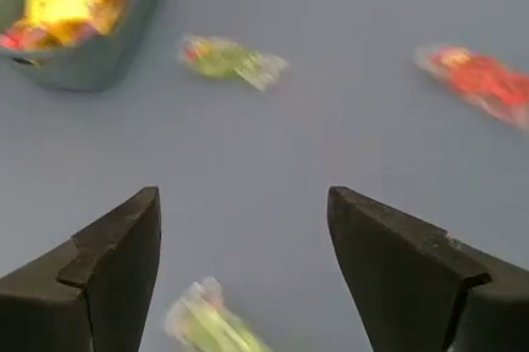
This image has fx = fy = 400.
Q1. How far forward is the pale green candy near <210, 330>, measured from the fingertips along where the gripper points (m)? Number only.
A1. 0.055

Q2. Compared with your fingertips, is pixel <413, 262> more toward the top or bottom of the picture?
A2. bottom

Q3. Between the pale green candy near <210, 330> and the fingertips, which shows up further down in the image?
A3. the pale green candy near <210, 330>

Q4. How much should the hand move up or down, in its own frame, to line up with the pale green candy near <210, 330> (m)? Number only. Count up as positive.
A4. -0.098

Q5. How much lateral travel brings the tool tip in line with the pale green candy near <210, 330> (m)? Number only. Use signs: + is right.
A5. -0.009

